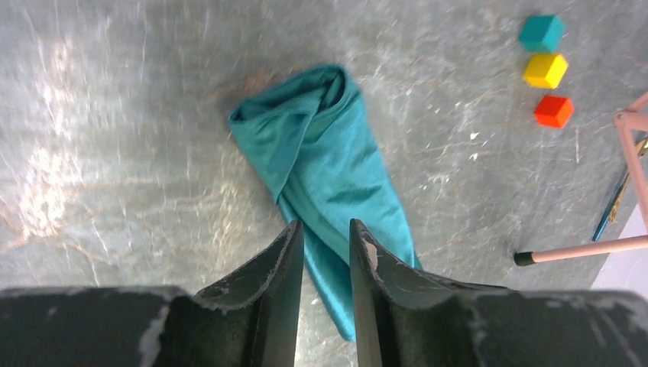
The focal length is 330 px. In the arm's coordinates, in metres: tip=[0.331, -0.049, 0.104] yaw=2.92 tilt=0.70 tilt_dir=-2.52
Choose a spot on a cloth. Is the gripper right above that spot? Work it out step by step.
Cloth: pixel (298, 125)
Spot straight below the gripper: (265, 173)
Error right in the picture ≈ 0.019 m
Error up in the picture ≈ 0.031 m
Picture right, in the arm's axes = (cos(yaw), sin(yaw)) = (cos(2.92), sin(2.92)) = (-0.976, 0.220)
Picture up, in the arm's axes = (-sin(yaw), cos(yaw)) = (-0.220, -0.976)
Move = error right · picture right + error up · picture up = 0.019 · (-0.976, 0.220) + 0.031 · (-0.220, -0.976) = (-0.025, -0.026) m
New position = tip + move = (0.331, -0.049) + (-0.025, -0.026) = (0.306, -0.075) m
Length of the move = √((-0.025)² + (-0.026)²) = 0.036 m
Lined up (within 0.02 m)? 0.036 ≥ 0.02, so no
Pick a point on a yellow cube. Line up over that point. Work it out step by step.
Yellow cube: pixel (547, 65)
Spot straight below the gripper: (265, 173)
Error right in the picture ≈ 0.293 m
Error up in the picture ≈ 0.061 m
Picture right, in the arm's axes = (cos(yaw), sin(yaw)) = (cos(2.92), sin(2.92)) = (-0.976, 0.220)
Picture up, in the arm's axes = (-sin(yaw), cos(yaw)) = (-0.220, -0.976)
Move = error right · picture right + error up · picture up = 0.293 · (-0.976, 0.220) + 0.061 · (-0.220, -0.976) = (-0.299, 0.005) m
New position = tip + move = (0.331, -0.049) + (-0.299, 0.005) = (0.032, -0.044) m
Length of the move = √((-0.299)² + 0.005²) = 0.299 m
Lined up already (within 0.02 m)? 0.299 ≥ 0.02, so no
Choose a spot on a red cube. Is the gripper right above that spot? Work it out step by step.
Red cube: pixel (554, 110)
Spot straight below the gripper: (265, 173)
Error right in the picture ≈ 0.331 m
Error up in the picture ≈ 0.013 m
Picture right, in the arm's axes = (cos(yaw), sin(yaw)) = (cos(2.92), sin(2.92)) = (-0.976, 0.220)
Picture up, in the arm's axes = (-sin(yaw), cos(yaw)) = (-0.220, -0.976)
Move = error right · picture right + error up · picture up = 0.331 · (-0.976, 0.220) + 0.013 · (-0.220, -0.976) = (-0.326, 0.060) m
New position = tip + move = (0.331, -0.049) + (-0.326, 0.060) = (0.005, 0.011) m
Length of the move = √((-0.326)² + 0.060²) = 0.331 m
Lined up (within 0.02 m)? 0.331 ≥ 0.02, so no
